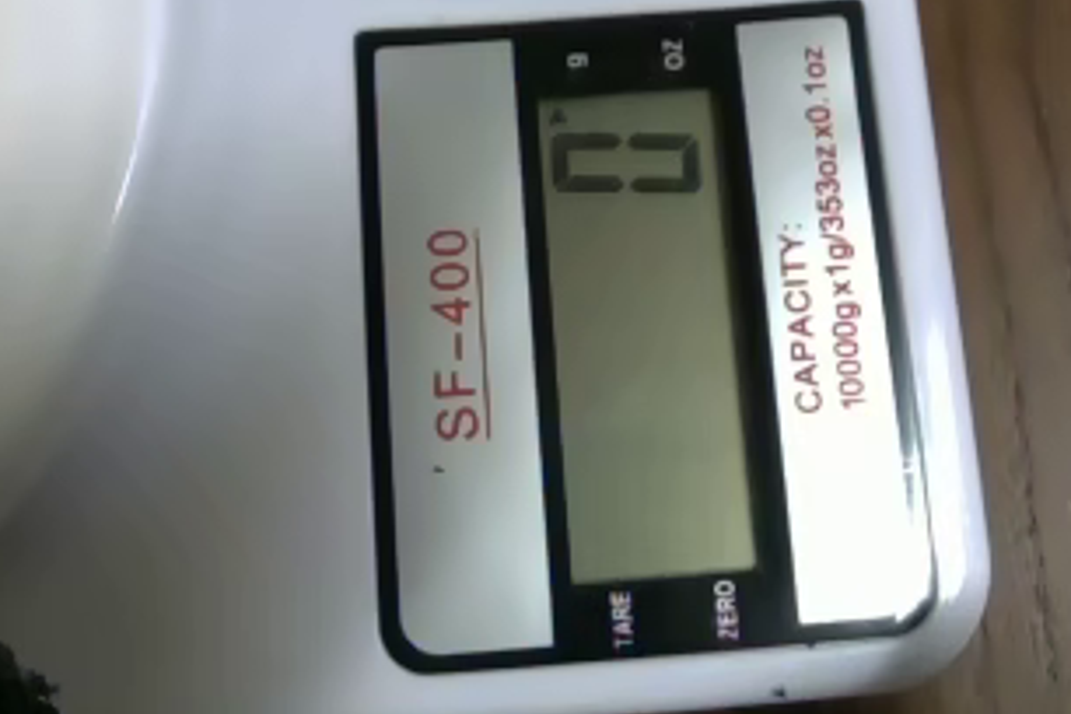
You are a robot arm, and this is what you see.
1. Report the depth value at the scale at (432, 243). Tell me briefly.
About 12.2 cm from the camera.
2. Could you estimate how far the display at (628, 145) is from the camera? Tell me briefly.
About 12.5 cm.
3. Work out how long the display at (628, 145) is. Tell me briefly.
Estimated 5.2 cm.
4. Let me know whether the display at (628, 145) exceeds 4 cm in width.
No
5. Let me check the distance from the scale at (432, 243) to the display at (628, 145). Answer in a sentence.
It comes to 2.4 cm.
